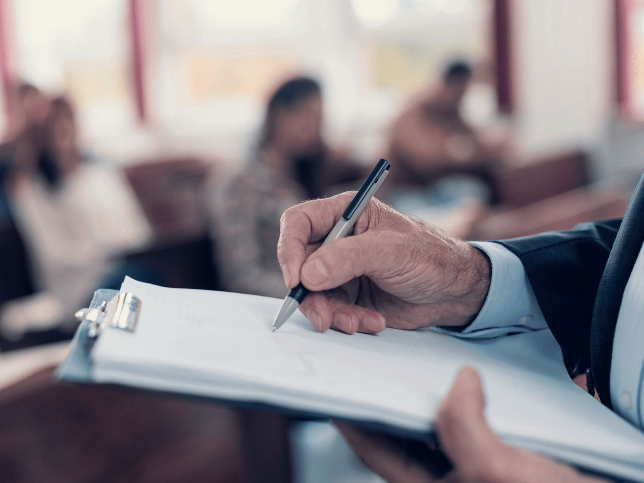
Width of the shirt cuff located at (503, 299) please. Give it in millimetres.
About 72 millimetres.
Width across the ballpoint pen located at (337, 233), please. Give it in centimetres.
About 1.0 centimetres.
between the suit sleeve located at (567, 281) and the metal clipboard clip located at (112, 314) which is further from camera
The suit sleeve.
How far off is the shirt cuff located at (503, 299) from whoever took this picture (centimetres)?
About 72.4 centimetres.
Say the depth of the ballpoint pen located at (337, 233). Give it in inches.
About 26.7 inches.
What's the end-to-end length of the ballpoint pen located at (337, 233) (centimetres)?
About 15.9 centimetres.
